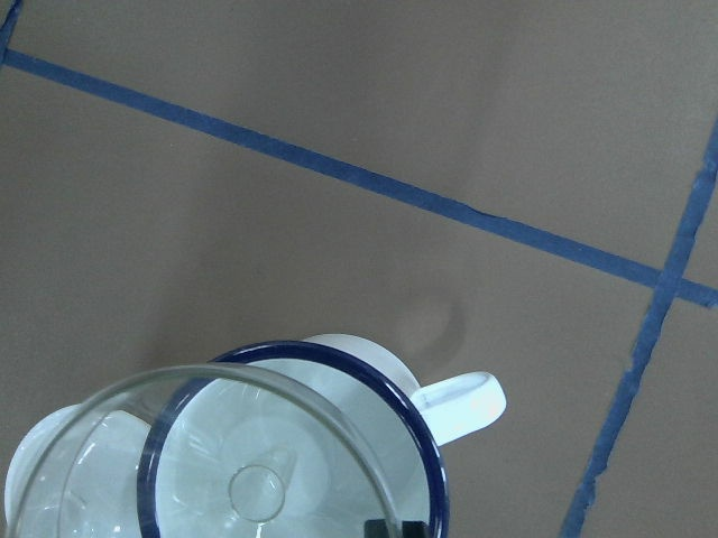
> camera to the surface at [336, 112] distance pls
That's 27.6 centimeters.
> depth of the surface at [218, 427]
Roughly 19.1 centimeters.
> From where this photo was taken, how far away is the surface at [341, 469]?
It's about 18.0 centimeters away.
> Depth to the surface at [218, 140], please.
Its depth is about 28.6 centimeters.
> I need the actual distance from the surface at [218, 427] to the surface at [336, 112], not the on-screen one.
Looks like 17.0 centimeters.
> Does the surface at [252, 437] appear deeper in the image than the surface at [401, 279]?
No
> please estimate depth for the surface at [691, 140]
Estimated at 25.1 centimeters.
> If you stretched a string from the surface at [341, 469] straight to the surface at [401, 279], how long would it be?
About 11.4 centimeters apart.
